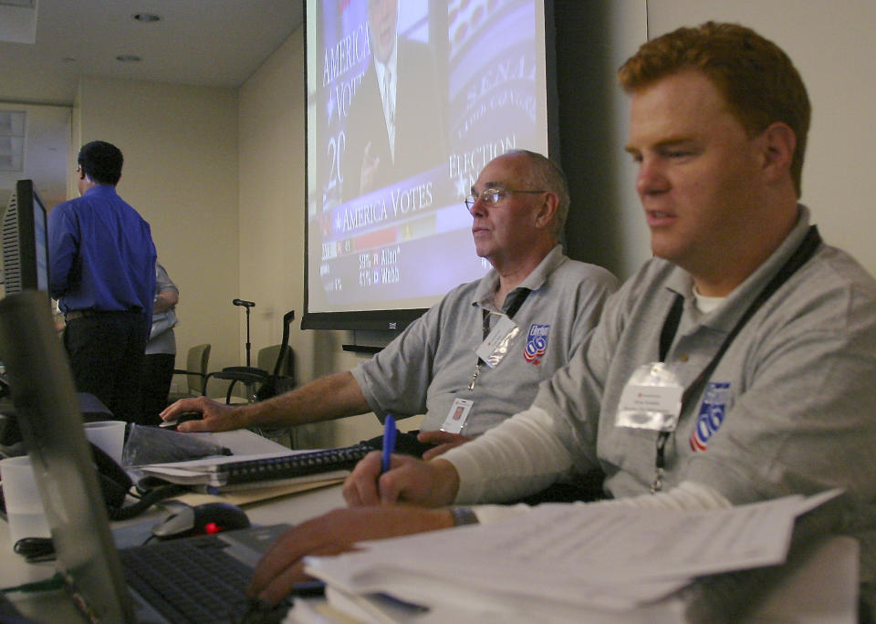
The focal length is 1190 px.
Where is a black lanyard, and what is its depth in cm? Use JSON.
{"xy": [729, 338], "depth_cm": 151.6}
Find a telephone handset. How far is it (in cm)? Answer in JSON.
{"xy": [123, 487], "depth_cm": 170.0}
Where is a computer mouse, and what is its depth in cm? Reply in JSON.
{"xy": [200, 520], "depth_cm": 152.9}
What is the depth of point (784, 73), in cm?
152.1
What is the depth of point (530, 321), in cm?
232.4
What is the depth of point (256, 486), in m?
1.742
